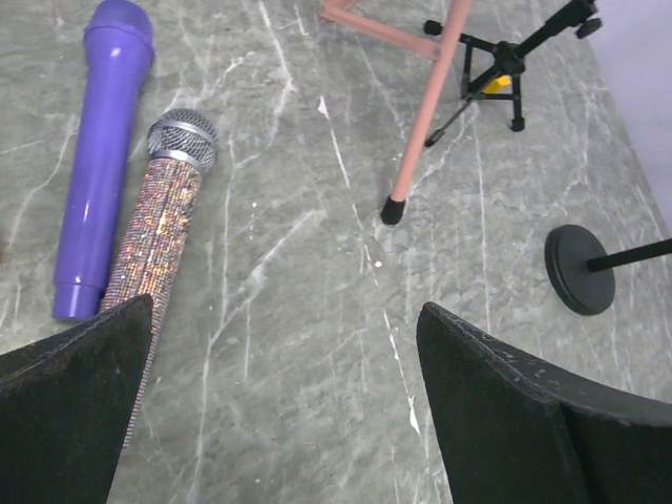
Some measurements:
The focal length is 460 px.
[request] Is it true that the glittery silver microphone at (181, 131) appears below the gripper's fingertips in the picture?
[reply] No.
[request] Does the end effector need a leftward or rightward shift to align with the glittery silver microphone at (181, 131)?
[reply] My answer: left.
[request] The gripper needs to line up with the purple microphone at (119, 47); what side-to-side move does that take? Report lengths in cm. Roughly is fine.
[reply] 12 centimeters left, roughly.
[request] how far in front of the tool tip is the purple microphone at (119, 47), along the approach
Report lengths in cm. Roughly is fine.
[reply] Roughly 23 centimeters.
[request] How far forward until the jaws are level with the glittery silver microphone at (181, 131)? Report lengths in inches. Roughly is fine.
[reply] 7 inches more.
